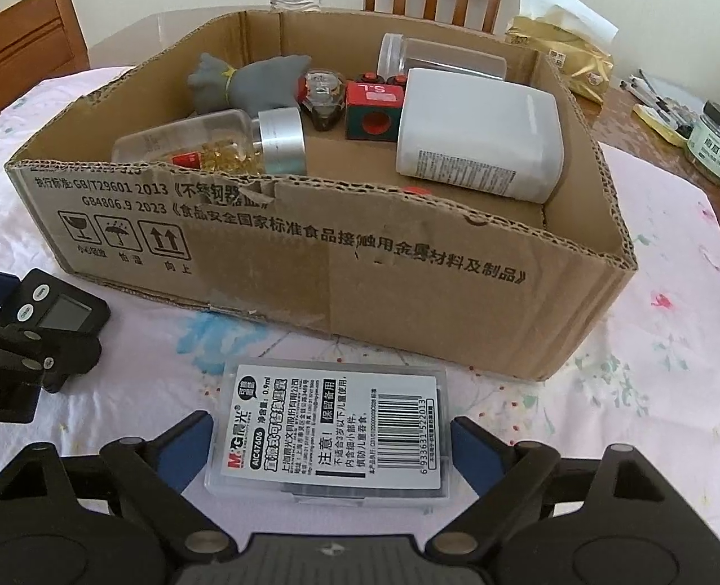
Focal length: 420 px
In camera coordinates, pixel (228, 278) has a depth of 6.1 inches.
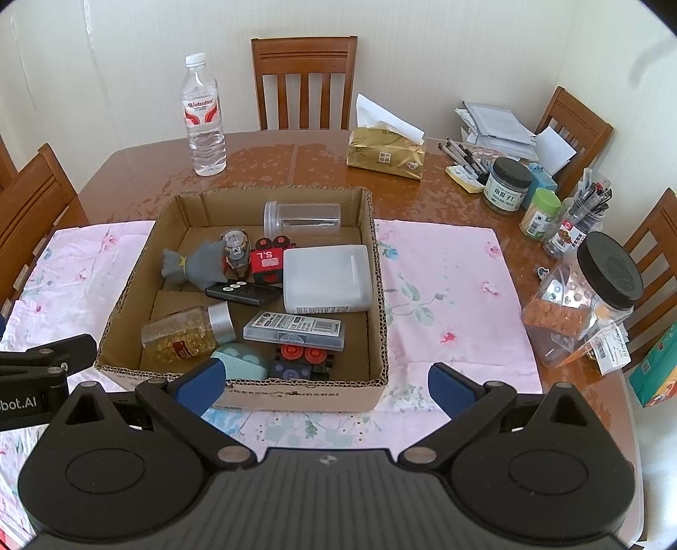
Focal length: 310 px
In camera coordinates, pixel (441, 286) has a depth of 14.5 inches.
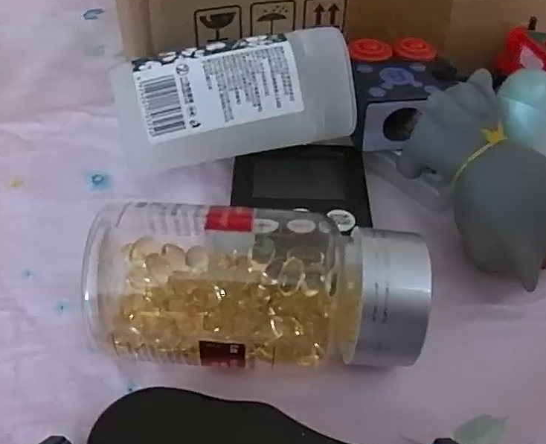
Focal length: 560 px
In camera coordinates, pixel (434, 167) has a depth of 7.6 inches.
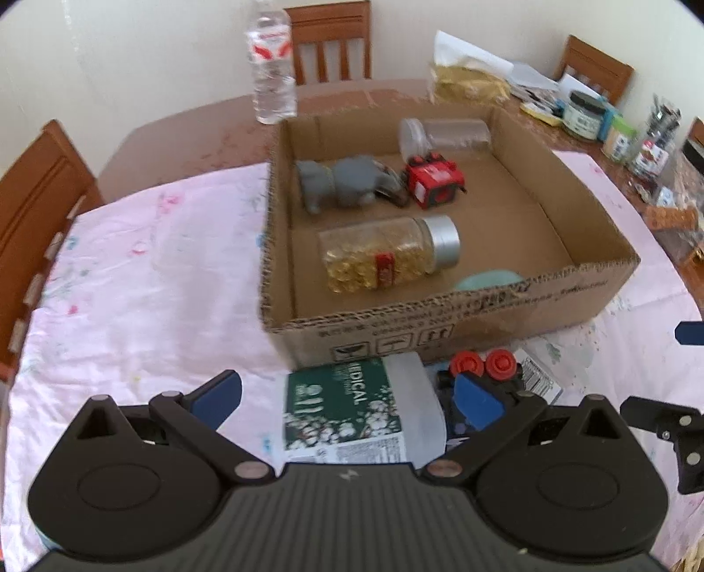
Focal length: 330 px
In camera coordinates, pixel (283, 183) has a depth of 10.1 inches.
